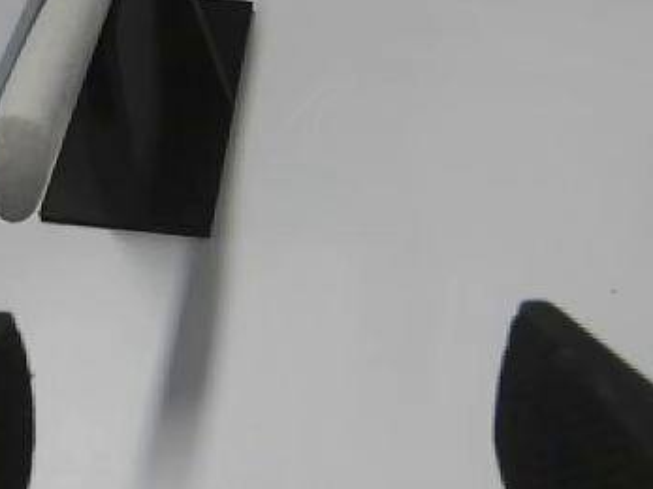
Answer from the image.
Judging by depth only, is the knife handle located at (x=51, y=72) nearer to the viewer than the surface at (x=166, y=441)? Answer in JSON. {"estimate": true}
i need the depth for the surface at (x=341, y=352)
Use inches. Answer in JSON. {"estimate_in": 15}
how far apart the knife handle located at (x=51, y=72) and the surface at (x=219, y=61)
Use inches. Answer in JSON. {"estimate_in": 7}
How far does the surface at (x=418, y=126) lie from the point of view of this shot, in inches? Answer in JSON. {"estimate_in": 18}
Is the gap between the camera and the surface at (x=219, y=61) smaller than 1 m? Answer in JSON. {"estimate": true}
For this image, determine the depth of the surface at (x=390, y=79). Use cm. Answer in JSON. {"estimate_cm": 47}
